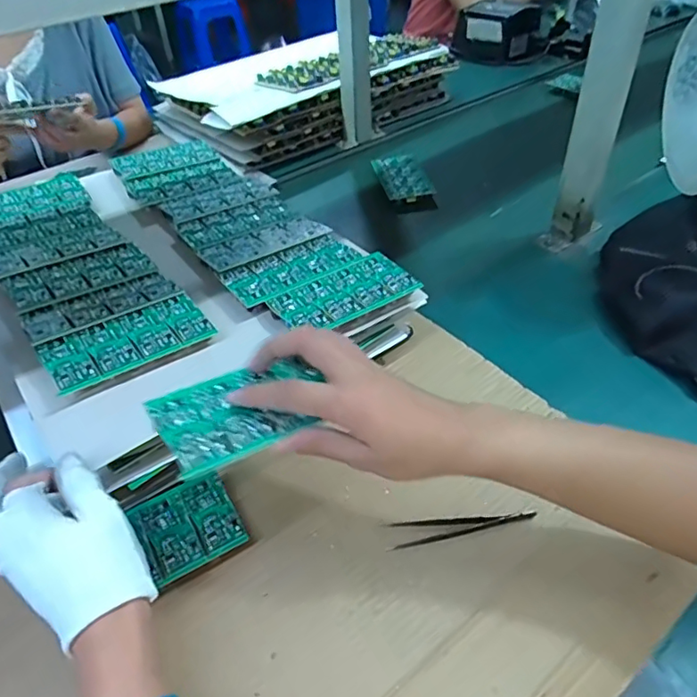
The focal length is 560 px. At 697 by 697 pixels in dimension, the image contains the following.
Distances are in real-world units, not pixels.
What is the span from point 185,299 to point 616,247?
0.49 metres

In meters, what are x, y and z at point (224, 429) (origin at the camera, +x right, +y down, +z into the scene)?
(-0.084, 0.055, 0.377)

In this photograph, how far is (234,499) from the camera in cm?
47.7

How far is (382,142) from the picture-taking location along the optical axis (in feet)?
3.29

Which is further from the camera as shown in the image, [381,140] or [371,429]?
[381,140]

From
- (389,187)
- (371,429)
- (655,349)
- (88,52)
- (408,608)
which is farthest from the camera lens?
(88,52)

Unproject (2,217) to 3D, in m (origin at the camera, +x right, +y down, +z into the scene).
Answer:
(-0.411, -0.156, 0.660)

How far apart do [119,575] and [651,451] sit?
35.1 centimetres

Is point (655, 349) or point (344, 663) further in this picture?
point (655, 349)

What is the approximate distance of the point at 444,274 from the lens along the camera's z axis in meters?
0.72

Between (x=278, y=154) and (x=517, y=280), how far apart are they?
50.1 cm

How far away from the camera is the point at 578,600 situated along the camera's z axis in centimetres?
42.1

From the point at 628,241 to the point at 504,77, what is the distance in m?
0.88

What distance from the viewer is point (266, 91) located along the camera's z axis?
97.0 centimetres

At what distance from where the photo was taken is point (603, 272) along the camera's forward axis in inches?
26.18

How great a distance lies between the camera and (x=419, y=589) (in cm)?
42.6

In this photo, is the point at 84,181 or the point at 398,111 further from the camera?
the point at 398,111

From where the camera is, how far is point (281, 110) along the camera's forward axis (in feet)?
3.07

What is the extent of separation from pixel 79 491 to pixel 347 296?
279 millimetres

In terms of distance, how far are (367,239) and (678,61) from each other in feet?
1.35

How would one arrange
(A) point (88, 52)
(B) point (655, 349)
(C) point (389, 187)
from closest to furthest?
(B) point (655, 349)
(C) point (389, 187)
(A) point (88, 52)

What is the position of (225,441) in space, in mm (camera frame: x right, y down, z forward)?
(-81, 62, 370)

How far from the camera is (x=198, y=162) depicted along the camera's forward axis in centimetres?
76.6
